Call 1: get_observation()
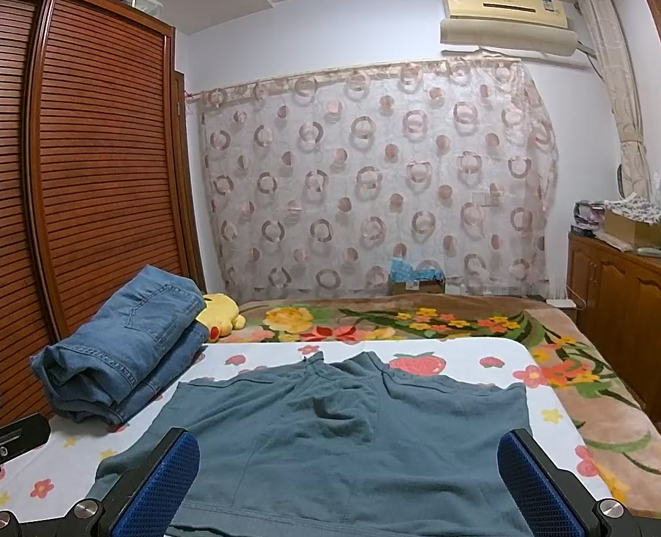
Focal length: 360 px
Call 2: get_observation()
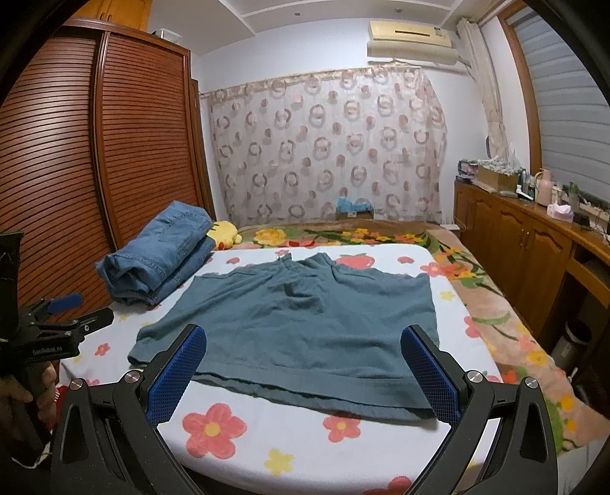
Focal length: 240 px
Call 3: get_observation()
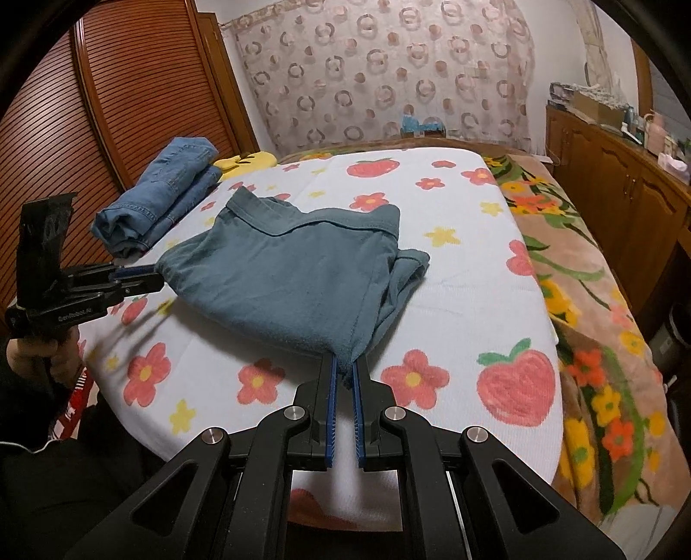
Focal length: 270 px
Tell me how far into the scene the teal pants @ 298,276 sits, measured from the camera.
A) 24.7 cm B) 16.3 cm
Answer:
B) 16.3 cm
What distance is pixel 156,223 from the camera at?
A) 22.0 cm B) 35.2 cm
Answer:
B) 35.2 cm
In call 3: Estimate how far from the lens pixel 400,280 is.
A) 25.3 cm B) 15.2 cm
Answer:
B) 15.2 cm
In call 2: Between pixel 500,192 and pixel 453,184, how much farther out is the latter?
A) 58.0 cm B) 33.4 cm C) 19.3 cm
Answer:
A) 58.0 cm
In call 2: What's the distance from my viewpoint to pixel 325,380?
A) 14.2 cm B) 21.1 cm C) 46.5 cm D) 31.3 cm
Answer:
B) 21.1 cm
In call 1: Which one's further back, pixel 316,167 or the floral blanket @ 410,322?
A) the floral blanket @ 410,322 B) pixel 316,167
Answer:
B) pixel 316,167
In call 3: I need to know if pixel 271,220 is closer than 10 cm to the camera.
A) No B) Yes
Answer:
A) No
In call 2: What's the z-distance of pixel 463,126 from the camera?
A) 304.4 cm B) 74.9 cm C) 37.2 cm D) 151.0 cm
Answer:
D) 151.0 cm
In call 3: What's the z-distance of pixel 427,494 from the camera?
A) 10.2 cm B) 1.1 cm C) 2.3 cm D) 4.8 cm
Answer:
D) 4.8 cm
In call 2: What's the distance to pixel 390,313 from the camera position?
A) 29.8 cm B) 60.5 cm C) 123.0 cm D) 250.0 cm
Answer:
A) 29.8 cm
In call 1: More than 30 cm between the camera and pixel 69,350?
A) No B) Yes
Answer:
B) Yes
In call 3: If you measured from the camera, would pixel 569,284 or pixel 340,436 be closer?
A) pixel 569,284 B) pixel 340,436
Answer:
B) pixel 340,436
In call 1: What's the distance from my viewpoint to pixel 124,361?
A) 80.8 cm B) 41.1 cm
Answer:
B) 41.1 cm
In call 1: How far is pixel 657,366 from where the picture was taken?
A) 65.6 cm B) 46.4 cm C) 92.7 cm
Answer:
C) 92.7 cm
